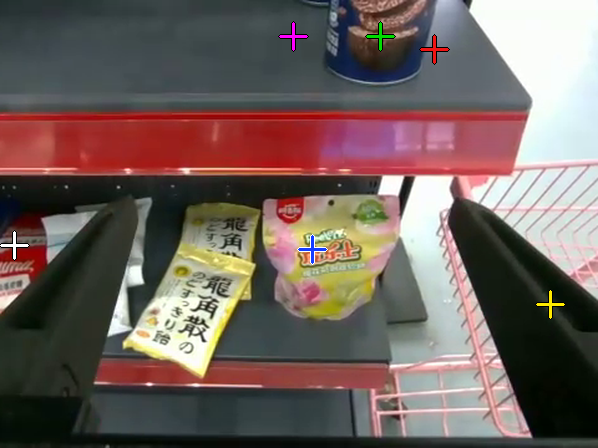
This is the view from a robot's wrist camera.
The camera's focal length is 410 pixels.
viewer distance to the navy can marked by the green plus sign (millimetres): 243
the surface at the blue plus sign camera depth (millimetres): 528
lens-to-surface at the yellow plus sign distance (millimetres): 91
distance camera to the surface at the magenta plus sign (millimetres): 309
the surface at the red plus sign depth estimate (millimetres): 299
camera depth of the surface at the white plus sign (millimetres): 626
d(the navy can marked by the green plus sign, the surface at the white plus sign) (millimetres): 660
